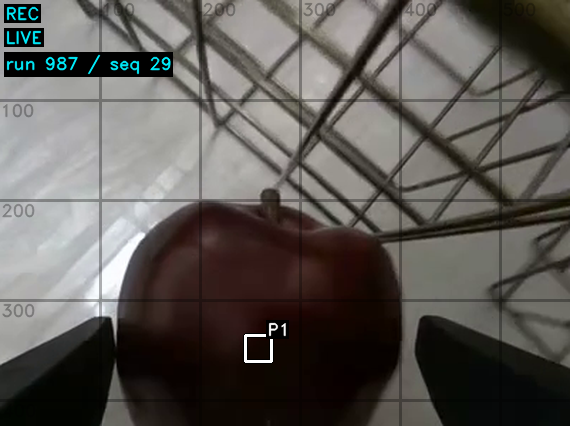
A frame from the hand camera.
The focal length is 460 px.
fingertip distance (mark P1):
0.8 in.
